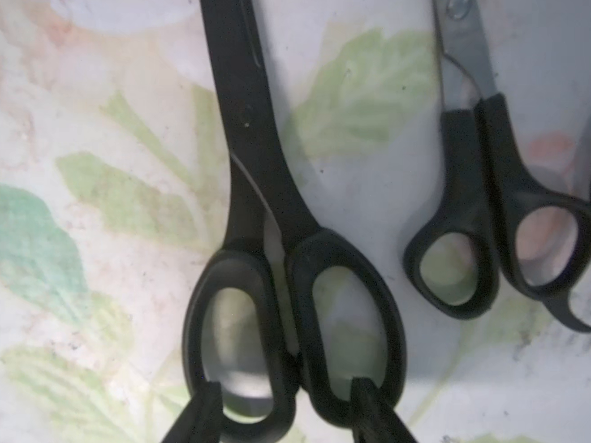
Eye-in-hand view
1. What's the depth to the scissors at (317, 250)?
A. 4 in B. 7 in
A
2. My camera shows the scissors at (317, 250); should I move up or down in this frame to point straight at it?
A. up B. down
A
3. I'm aiming for the scissors at (317, 250): left or right from here?
A. right B. left
A
